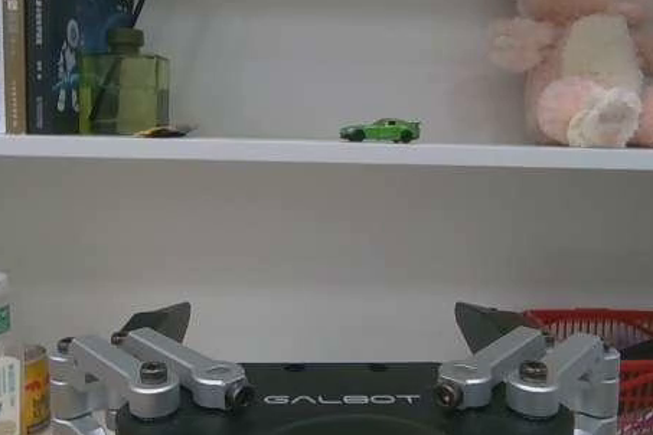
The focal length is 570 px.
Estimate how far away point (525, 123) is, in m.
0.70
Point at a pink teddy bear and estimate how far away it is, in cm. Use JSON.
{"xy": [578, 42], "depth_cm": 64.3}
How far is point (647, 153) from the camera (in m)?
0.53
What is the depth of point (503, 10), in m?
0.75
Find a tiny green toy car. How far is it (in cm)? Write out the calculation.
Location: (387, 128)
Edge pixels: (340, 130), (420, 130)
Apparent size = 420 − 340 = 80 px
Actual size ≈ 8.1 cm
Distance from the camera = focal length × actual size ÷ apparent size = 570 × 8.1 ÷ 80 = 57.7 cm
